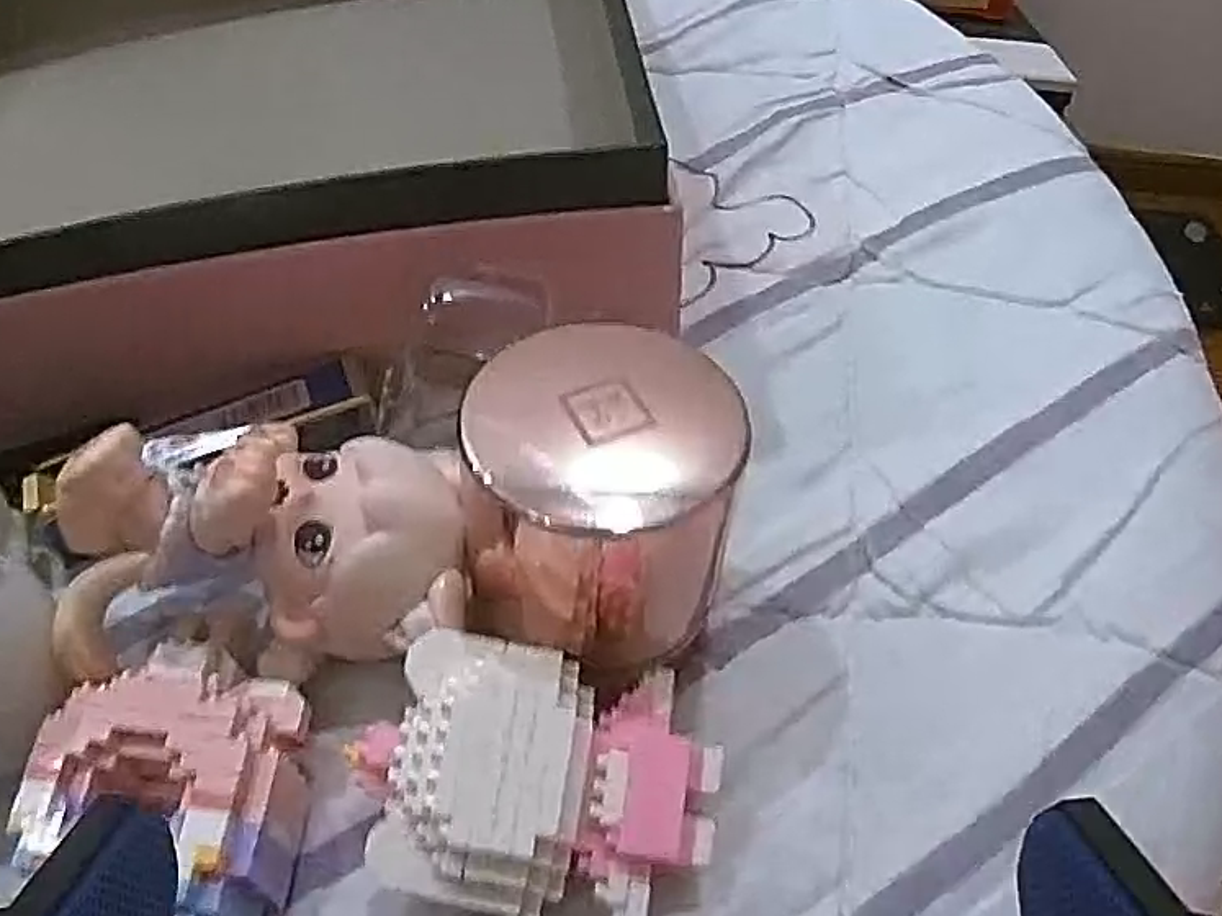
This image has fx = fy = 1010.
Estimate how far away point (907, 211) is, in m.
0.26
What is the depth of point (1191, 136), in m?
1.33
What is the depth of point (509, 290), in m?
0.20
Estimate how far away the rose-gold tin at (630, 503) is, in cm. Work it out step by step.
Physical size ≈ 4.0 cm
Edges: (466, 463), (725, 527)
Size in pixels = √((725 - 466)² + (527 - 463)²) = 267 px
Depth = focal length · physical size / size in pixels = 1010 · 4.0 / 267 = 15.1 cm
